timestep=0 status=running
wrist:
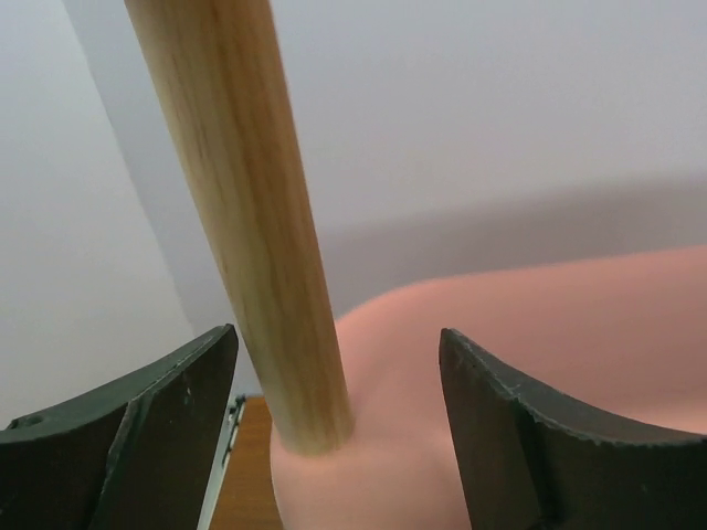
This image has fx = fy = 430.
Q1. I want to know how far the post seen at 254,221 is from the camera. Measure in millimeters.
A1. 100 mm.

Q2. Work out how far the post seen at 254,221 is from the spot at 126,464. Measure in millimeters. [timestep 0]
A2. 55 mm.

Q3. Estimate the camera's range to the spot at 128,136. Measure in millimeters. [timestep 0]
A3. 320 mm.

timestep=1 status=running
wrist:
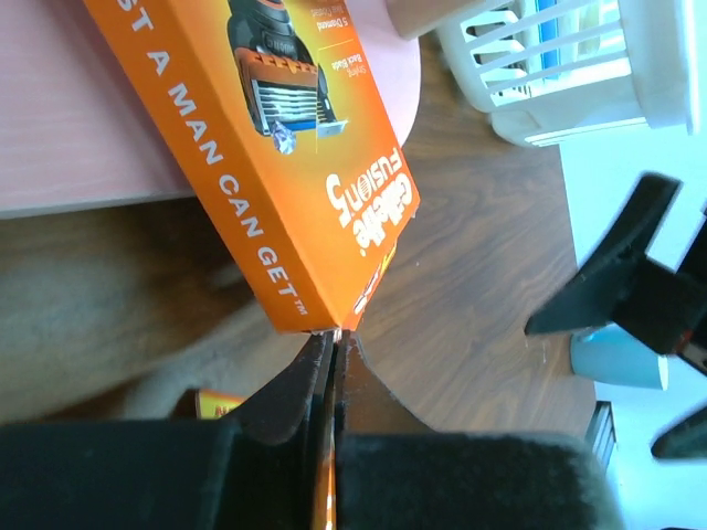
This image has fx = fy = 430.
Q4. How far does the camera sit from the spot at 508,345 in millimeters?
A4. 415 mm.

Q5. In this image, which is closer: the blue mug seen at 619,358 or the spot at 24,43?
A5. The spot at 24,43.

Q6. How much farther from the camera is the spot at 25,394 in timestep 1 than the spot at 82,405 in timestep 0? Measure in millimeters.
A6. 41 mm.

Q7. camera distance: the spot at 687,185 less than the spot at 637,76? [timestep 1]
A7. Nope.

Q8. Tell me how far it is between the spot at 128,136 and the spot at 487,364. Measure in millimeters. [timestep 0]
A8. 320 mm.

